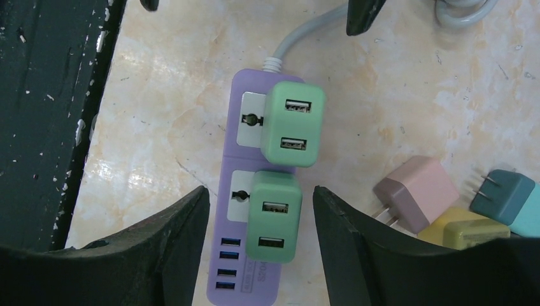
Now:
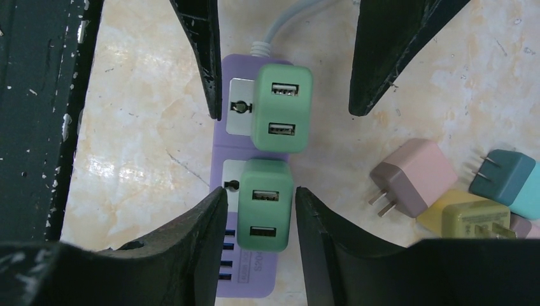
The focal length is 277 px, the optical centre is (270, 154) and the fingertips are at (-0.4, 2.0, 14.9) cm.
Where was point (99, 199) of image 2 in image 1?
[107, 203]
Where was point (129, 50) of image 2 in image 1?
[145, 60]
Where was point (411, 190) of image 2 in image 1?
[413, 206]
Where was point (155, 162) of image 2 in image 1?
[164, 170]
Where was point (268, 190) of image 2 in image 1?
[277, 202]
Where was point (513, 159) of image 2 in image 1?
[513, 180]
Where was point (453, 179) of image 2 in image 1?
[454, 197]
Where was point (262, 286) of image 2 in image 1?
[264, 296]
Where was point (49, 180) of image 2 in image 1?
[59, 183]
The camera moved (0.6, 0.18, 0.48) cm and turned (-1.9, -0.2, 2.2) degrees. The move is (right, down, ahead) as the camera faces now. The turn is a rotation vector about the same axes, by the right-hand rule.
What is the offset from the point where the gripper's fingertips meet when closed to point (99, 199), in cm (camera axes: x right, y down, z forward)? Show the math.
In image 1: (107, 203)
Lens distortion: small
Corrected for the turn = (107, 203) rotated by (1.9, 0.2, -2.2) degrees = (111, 200)
Disparity in x = 111 − 99 = 12 px
Pixels from centre = 111 − 270 = -159 px
Depth = (focal length × move right − pixels from centre × move ahead) / disparity = (277 × 0.6 − (-159) × 0.48) / 12 = (166.2 − (-76.32)) / 12 = 242.52 / 12 = 20.2 cm
Right of the camera = (x − centre x) × depth / focal length = (99 − 270) × 20.2 / 277 = -12.5 cm
Down from the camera = (y − centre y) × depth / focal length = (199 − 154) × 20.2 / 277 = 3.3 cm
From the fingertips = (right, down, depth) − fingertips = (-12.5, 3.3, 20.2) − (-0.4, 2.0, 14.9) = (-12.1, 1.3, 5.3) cm
Between the fingers? no
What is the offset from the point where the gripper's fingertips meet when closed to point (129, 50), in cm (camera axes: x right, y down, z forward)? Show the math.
In image 1: (145, 60)
Lens distortion: small
Corrected for the turn = (145, 60) rotated by (1.9, 0.2, -2.2) degrees = (141, 55)
Disparity in x = 141 − 129 = 12 px
Pixels from centre = 141 − 270 = -129 px
Depth = (focal length × move right − pixels from centre × move ahead) / disparity = (277 × 0.6 − (-129) × 0.48) / 12 = (166.2 − (-61.92)) / 12 = 228.12 / 12 = 19.0 cm
Right of the camera = (x − centre x) × depth / focal length = (129 − 270) × 19.0 / 277 = -9.7 cm
Down from the camera = (y − centre y) × depth / focal length = (50 − 154) × 19.0 / 277 = -7.1 cm
From the fingertips = (right, down, depth) − fingertips = (-9.7, -7.1, 19.0) − (-0.4, 2.0, 14.9) = (-9.3, -9.1, 4.1) cm
Between the fingers? no
